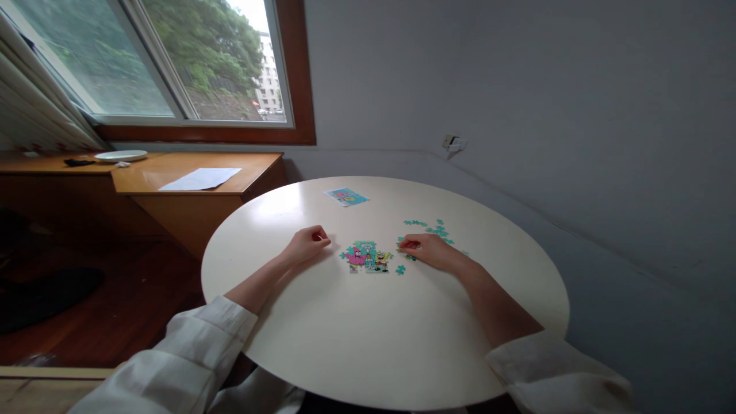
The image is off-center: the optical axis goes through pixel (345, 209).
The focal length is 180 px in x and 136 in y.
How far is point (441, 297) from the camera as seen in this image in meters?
0.31

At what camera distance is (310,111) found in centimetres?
117.0

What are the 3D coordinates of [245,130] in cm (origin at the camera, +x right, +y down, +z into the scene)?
(-67.6, -70.6, 124.3)

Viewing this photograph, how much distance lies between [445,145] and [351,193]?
2.977 feet

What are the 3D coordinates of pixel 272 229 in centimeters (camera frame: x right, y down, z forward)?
(-18.4, 6.8, 46.1)

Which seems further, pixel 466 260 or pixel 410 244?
pixel 410 244

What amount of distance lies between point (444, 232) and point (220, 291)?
502mm

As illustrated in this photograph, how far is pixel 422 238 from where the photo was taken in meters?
0.34

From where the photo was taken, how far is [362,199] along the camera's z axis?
611 mm

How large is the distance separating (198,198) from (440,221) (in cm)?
85.8

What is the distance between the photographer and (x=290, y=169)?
1.35 metres

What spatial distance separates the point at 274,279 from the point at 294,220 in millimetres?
231

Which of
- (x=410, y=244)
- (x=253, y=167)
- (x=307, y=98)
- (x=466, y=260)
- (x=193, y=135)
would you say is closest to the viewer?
(x=466, y=260)

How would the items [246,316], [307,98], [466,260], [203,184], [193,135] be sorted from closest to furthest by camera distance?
[246,316] < [466,260] < [203,184] < [307,98] < [193,135]

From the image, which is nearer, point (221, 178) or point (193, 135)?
point (221, 178)

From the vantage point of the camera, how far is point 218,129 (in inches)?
48.86

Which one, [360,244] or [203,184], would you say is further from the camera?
[203,184]

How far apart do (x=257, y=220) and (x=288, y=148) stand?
1.05 metres

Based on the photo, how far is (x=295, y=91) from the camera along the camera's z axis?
3.557 feet

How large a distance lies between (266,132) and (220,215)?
34.10 inches

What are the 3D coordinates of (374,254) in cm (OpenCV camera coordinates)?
(5.9, 12.9, 38.8)

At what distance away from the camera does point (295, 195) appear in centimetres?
61.9

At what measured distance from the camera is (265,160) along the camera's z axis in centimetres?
109.1
